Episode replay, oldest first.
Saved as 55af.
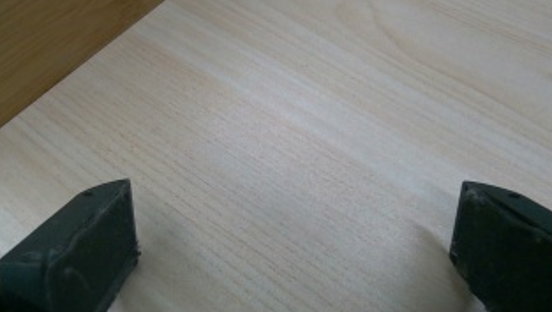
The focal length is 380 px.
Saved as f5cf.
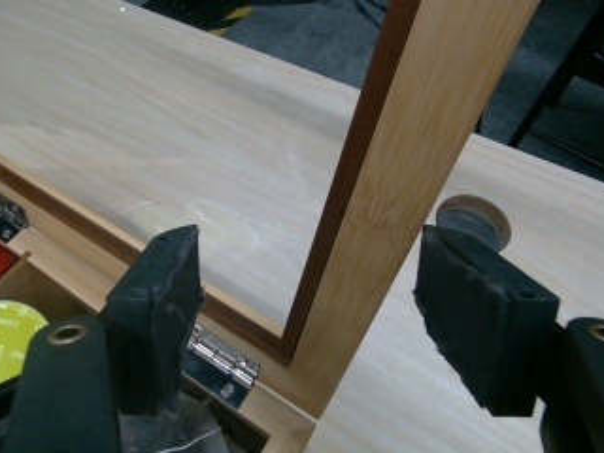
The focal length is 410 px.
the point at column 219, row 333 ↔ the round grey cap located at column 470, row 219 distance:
21.2 cm.
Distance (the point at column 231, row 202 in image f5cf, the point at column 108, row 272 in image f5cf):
12.9 cm.
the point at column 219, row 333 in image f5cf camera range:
15.6 cm.
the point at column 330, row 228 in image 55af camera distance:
10.5 cm.
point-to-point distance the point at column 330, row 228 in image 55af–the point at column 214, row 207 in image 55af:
3.3 cm.
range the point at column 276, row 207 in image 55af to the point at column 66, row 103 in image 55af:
7.8 cm.
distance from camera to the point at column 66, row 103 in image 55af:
12.3 cm.
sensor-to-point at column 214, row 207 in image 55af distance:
10.7 cm.
